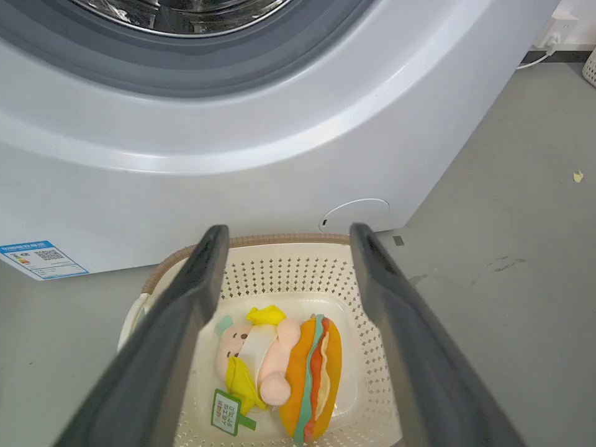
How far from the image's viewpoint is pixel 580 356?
48.0cm

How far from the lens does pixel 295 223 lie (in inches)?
17.99

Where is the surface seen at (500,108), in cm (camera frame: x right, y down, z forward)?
(55.2, -31.5, 80.5)

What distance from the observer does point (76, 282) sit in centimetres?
49.1

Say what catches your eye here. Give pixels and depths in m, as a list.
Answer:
- plush laundry (280, 367): 0.370 m
- basket (299, 272): 0.450 m

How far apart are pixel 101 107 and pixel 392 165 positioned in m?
0.319

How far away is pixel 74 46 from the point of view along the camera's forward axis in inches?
8.55

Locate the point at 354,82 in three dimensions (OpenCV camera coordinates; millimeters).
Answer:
(55, -137, 290)

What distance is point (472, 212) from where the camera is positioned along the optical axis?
24.52 inches

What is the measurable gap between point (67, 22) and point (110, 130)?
3.59 inches

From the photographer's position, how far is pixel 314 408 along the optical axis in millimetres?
345

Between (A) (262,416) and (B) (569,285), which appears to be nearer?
(A) (262,416)

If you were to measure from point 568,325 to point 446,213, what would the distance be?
0.278 m

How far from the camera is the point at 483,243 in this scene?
585 millimetres

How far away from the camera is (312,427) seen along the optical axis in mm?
339

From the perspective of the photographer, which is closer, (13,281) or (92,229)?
(92,229)

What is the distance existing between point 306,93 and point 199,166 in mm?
136

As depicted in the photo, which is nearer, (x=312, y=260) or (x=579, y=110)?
(x=312, y=260)
